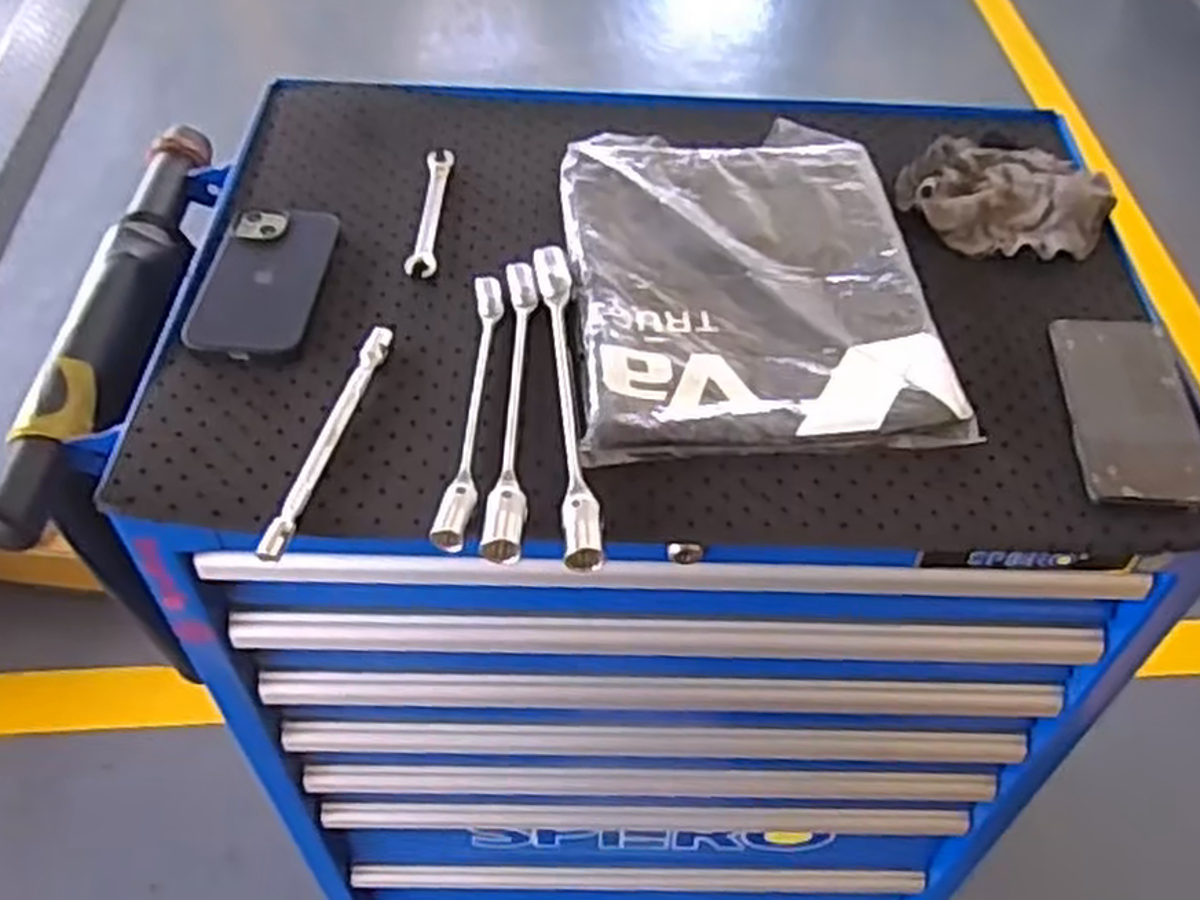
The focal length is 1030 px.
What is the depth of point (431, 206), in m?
0.758
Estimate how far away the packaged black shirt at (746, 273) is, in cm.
71.8
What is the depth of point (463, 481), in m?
0.630
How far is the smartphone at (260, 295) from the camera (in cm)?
69.7
